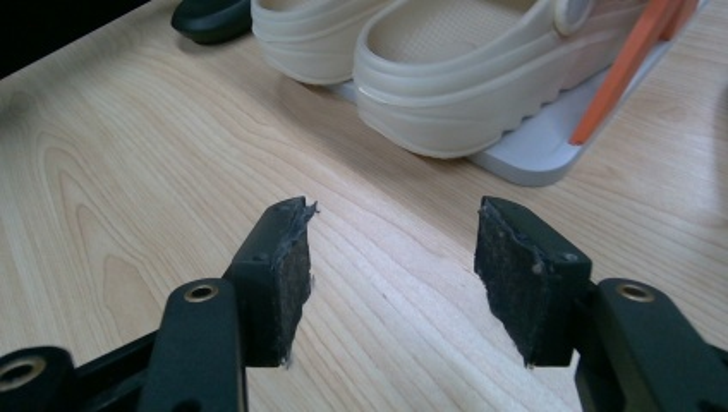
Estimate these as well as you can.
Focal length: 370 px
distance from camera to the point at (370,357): 16.1 cm
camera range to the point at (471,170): 21.0 cm
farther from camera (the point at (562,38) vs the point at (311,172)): the point at (311,172)
